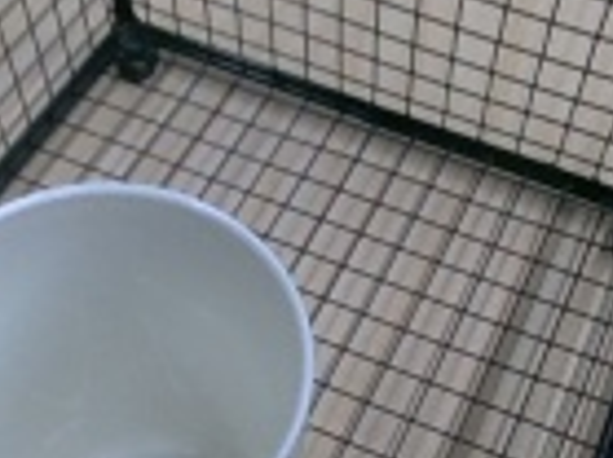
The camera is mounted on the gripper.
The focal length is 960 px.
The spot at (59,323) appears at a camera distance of 19.9 cm.
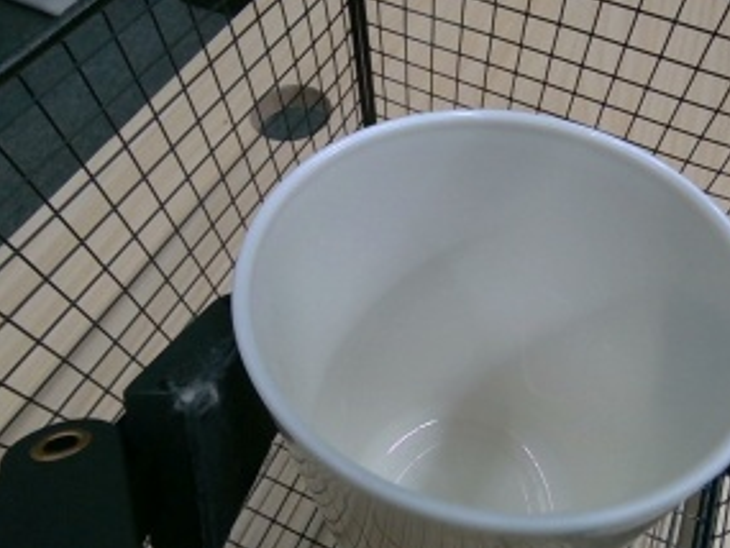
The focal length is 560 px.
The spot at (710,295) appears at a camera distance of 7.0 cm.
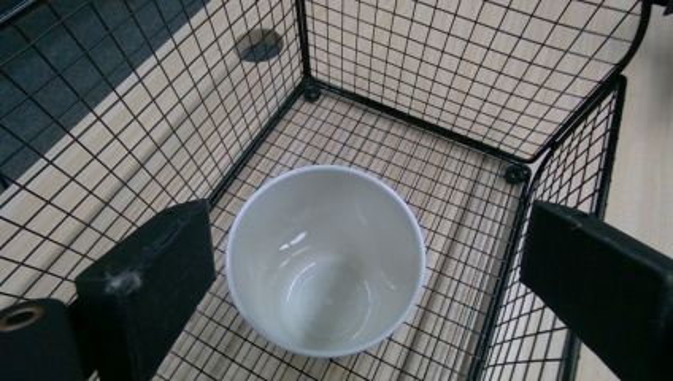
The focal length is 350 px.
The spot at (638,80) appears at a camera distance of 32.2 cm.
